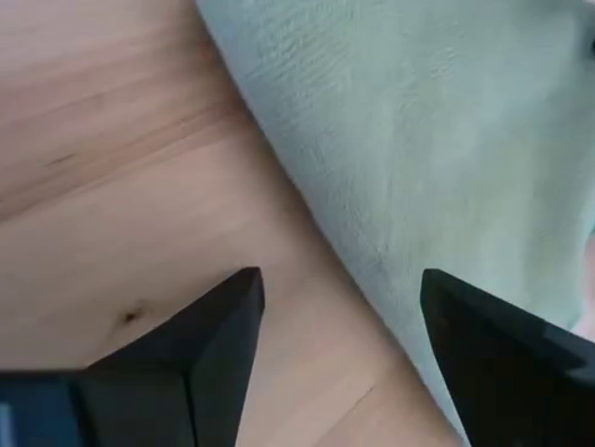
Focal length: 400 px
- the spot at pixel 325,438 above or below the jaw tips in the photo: below
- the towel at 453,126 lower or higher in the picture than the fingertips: higher
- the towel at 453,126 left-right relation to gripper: right
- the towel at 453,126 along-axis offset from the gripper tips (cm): 5.0
